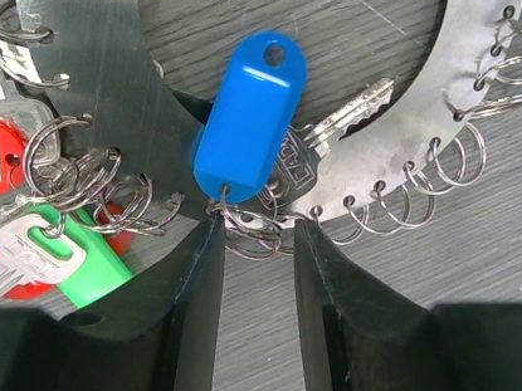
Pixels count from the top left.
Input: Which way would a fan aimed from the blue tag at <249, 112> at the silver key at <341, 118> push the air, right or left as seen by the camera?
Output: right
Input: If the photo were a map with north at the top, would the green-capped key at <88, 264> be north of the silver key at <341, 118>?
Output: no
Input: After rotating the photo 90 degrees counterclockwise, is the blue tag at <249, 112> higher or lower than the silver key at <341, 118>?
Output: lower
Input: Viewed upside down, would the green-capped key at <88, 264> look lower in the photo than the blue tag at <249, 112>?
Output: no
